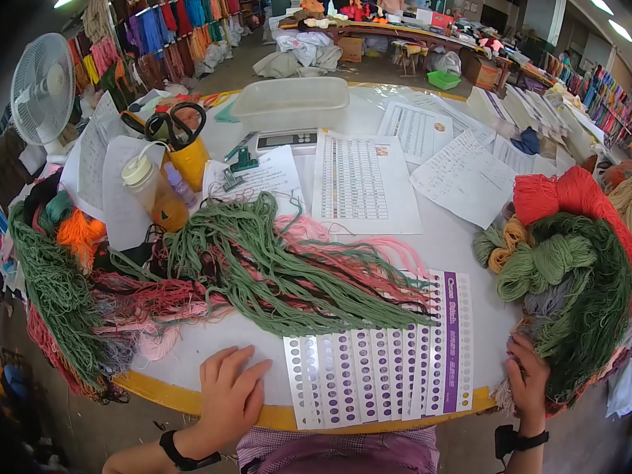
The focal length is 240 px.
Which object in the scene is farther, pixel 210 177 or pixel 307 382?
pixel 210 177

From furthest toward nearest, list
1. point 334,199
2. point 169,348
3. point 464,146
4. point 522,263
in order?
point 464,146 > point 334,199 > point 169,348 > point 522,263

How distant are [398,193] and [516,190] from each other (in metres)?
0.238

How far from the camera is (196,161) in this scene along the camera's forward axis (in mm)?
449

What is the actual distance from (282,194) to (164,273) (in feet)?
0.908

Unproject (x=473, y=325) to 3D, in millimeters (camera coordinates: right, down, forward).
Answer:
(261, 150, 325)

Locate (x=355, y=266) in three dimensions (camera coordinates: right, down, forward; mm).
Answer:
(64, 48, 391)

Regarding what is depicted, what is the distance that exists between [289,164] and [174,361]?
1.467 ft

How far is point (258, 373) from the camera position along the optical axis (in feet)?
0.966

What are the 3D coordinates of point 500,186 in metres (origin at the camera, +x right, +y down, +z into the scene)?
(0.446, -0.125, 0.459)

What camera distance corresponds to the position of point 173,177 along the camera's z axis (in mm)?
421

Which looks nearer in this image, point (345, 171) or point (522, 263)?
point (522, 263)

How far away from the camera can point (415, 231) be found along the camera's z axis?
424 mm

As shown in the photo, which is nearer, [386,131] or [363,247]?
[363,247]

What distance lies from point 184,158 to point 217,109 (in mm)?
397

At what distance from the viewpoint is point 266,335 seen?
1.126ft

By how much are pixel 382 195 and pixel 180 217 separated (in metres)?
0.419

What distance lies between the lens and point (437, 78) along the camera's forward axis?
214.9cm

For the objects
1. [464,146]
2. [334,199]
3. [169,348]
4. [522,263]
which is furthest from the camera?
[464,146]

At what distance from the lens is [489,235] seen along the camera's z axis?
367 millimetres

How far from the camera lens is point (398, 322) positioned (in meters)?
0.334

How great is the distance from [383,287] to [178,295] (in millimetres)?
337

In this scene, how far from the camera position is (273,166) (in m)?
0.516
